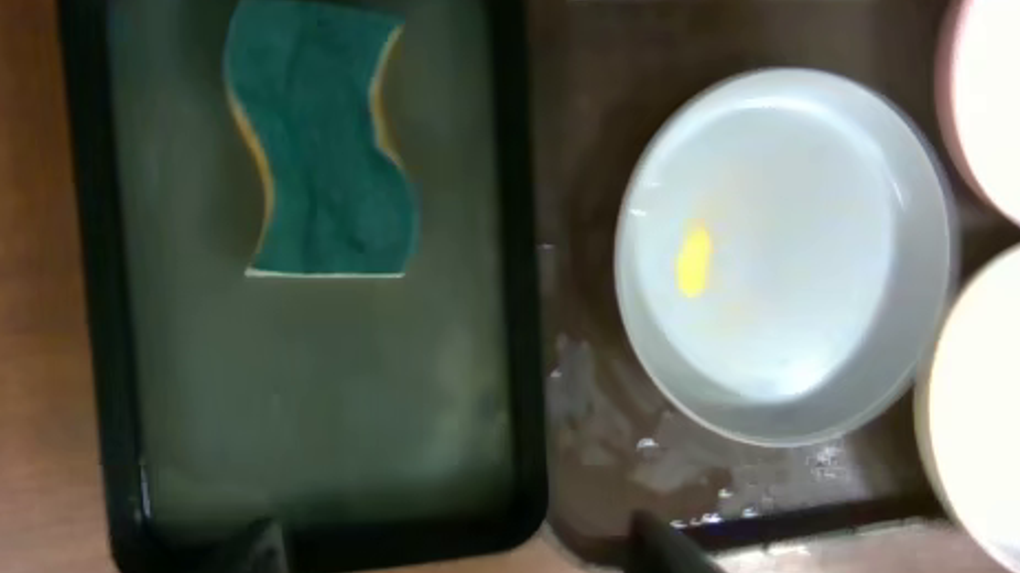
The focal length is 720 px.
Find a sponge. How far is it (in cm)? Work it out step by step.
Position in the image: (309, 47)
Endpoints: (308, 0), (331, 276)
Apparent size = √((331 - 308)² + (276 - 0)²) = 277 px
Real size ≈ 11.6 cm
Distance from the camera = focal length · real size / apparent size = 720 · 11.6 / 277 = 30.2 cm
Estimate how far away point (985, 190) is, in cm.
37.3
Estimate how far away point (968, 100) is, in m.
0.378
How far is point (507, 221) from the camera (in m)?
0.342
